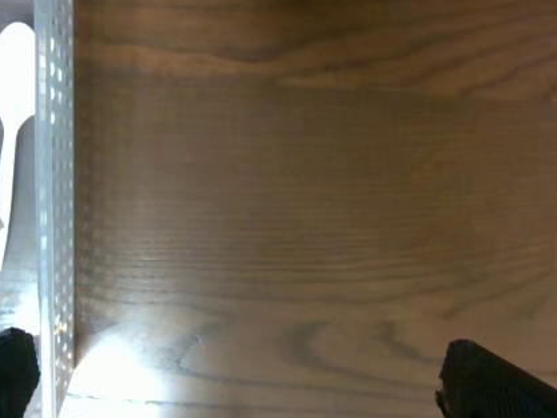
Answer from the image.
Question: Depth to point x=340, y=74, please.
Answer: ~330 millimetres

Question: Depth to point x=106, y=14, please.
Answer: ~291 millimetres

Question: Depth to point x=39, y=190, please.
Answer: ~212 millimetres

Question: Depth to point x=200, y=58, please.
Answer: ~308 millimetres

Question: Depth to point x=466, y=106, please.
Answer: ~353 millimetres

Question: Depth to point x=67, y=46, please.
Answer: ~271 millimetres

